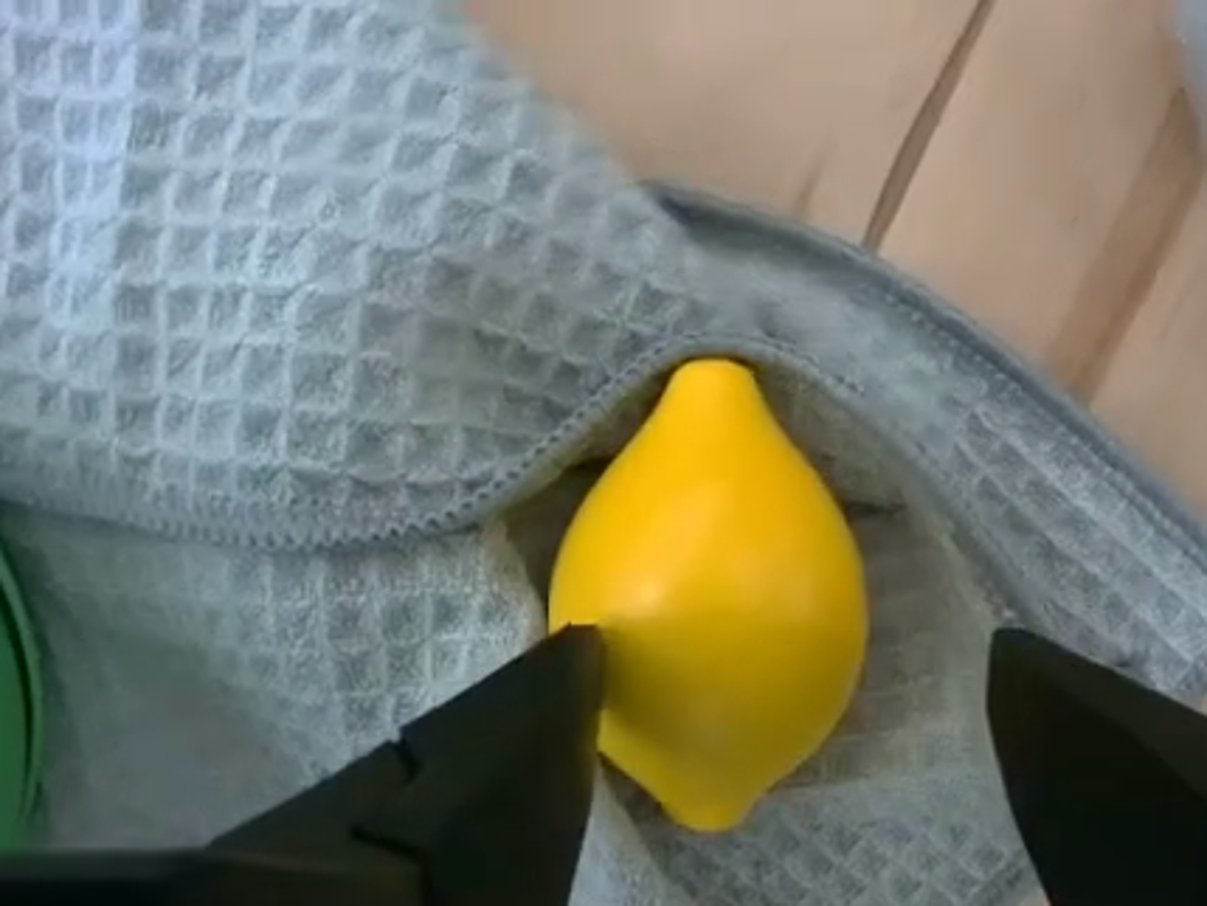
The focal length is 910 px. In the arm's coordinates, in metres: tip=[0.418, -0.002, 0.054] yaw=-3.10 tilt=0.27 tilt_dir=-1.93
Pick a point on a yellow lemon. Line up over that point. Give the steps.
Yellow lemon: at (707, 600)
Where the gripper would land: (783, 642)
Error right in the picture ≈ -0.010 m
Error up in the picture ≈ 0.006 m
Picture right, in the arm's axes = (cos(yaw), sin(yaw)) = (cos(-3.10), sin(-3.10)) = (-0.999, -0.042)
Picture up, in the arm's axes = (-sin(yaw), cos(yaw)) = (0.042, -0.999)
Move = error right · picture right + error up · picture up = -0.010 · (-0.999, -0.042) + 0.006 · (0.042, -0.999) = (0.010, -0.006) m
New position = tip + move = (0.418, -0.002) + (0.010, -0.006) = (0.428, -0.008) m
Length of the move = √(0.010² + (-0.006)²) = 0.012 m
Lined up already (within 0.02 m)? 0.012 < 0.02, so yes
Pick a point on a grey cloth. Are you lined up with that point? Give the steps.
Grey cloth: at (229, 274)
Where the gripper would land: (783, 642)
Error right in the picture ≈ -0.070 m
Error up in the picture ≈ 0.049 m
Picture right, in the arm's axes = (cos(yaw), sin(yaw)) = (cos(-3.10), sin(-3.10)) = (-0.999, -0.042)
Picture up, in the arm's axes = (-sin(yaw), cos(yaw)) = (0.042, -0.999)
Move = error right · picture right + error up · picture up = -0.070 · (-0.999, -0.042) + 0.049 · (0.042, -0.999) = (0.072, -0.046) m
New position = tip + move = (0.418, -0.002) + (0.072, -0.046) = (0.490, -0.048) m
Length of the move = √(0.072² + (-0.046)²) = 0.085 m
Lined up (within 0.02 m)? 0.085 ≥ 0.02, so no
